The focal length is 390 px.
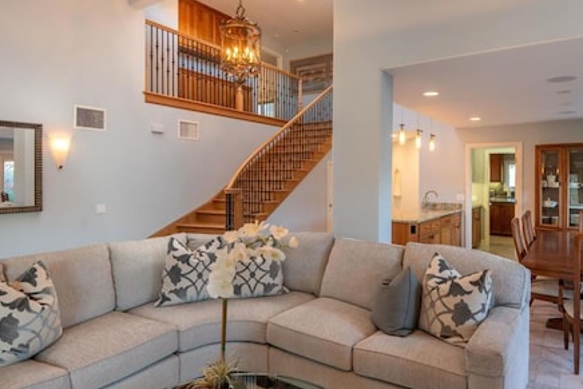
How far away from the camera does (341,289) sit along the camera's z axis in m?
3.02

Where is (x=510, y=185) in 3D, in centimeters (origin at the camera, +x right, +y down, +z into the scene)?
(552, -24, 948)

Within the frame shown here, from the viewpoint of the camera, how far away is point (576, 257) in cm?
263

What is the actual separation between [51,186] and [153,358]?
9.81ft

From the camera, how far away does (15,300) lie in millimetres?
2210

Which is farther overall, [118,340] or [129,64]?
[129,64]

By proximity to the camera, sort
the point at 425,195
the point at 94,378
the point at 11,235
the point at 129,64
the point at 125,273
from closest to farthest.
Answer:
the point at 94,378
the point at 125,273
the point at 11,235
the point at 129,64
the point at 425,195

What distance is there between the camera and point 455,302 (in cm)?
225

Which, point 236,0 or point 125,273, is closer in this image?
point 125,273

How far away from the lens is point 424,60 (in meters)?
2.98

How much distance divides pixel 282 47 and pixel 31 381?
920 cm

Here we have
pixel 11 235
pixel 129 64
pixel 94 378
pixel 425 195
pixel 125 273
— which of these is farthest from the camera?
pixel 425 195

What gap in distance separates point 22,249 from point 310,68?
7203mm

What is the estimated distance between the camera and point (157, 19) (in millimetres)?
6643

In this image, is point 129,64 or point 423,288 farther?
point 129,64

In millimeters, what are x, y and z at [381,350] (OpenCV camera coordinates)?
(512, 865, 2215)

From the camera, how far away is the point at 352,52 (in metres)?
3.42

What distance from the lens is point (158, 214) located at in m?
5.79

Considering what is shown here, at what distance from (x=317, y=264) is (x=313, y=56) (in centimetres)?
748

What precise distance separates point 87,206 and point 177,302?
261 centimetres

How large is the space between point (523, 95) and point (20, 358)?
15.2 ft

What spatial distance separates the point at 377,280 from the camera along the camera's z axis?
2.86 m

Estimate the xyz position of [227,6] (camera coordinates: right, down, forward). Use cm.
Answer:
(-123, -375, 771)
